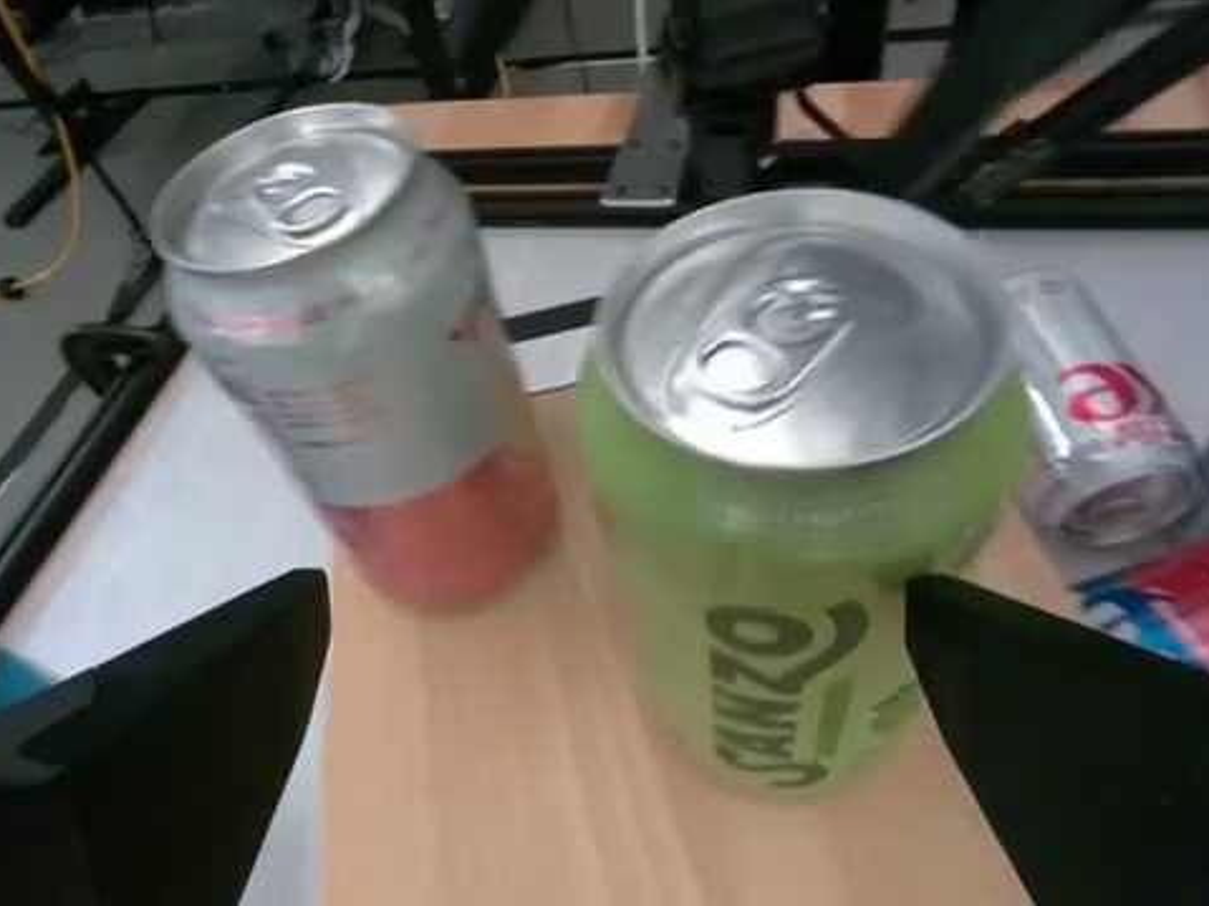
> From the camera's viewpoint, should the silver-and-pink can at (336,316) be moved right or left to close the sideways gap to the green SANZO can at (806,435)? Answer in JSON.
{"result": "right"}
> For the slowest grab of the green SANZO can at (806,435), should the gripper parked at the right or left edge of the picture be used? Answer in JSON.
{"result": "left"}
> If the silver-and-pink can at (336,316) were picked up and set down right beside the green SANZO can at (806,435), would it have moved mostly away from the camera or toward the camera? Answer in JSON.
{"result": "toward the camera"}
